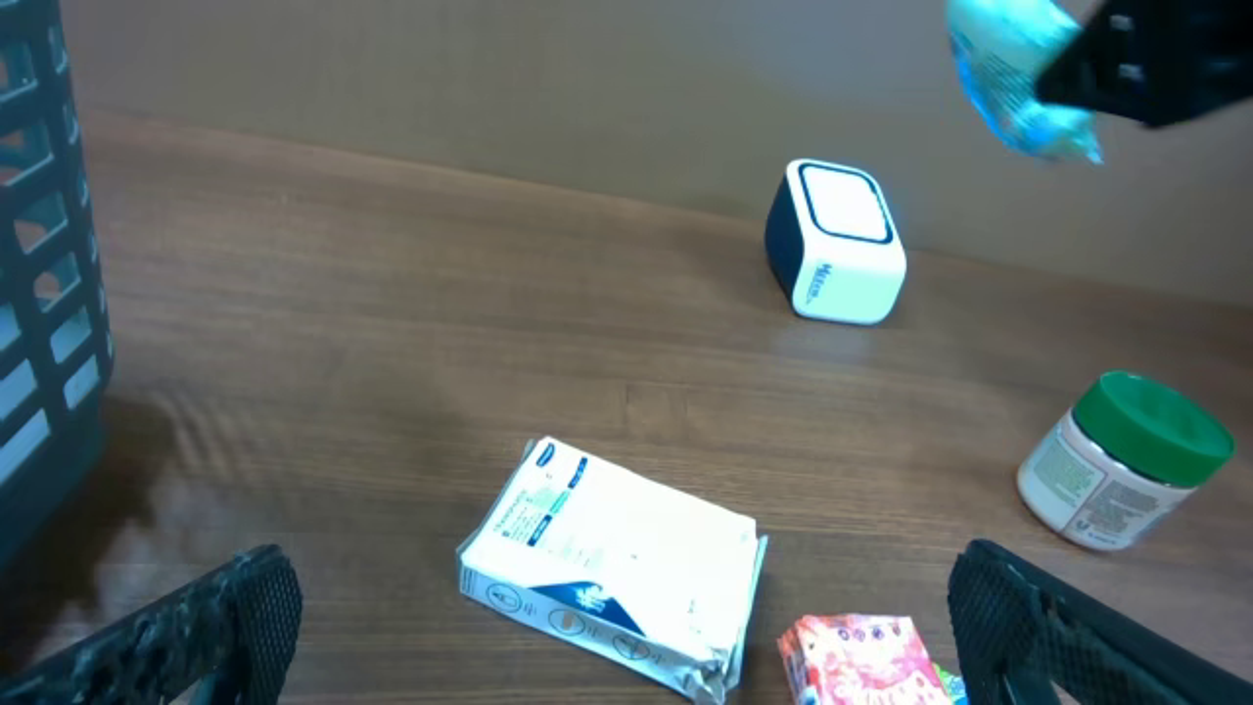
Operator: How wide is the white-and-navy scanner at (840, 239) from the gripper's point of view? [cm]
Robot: 11.5
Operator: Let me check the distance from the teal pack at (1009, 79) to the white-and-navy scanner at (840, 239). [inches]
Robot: 6.7
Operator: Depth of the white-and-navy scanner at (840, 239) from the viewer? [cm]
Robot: 48.3
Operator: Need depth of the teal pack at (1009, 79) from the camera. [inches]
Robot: 12.8
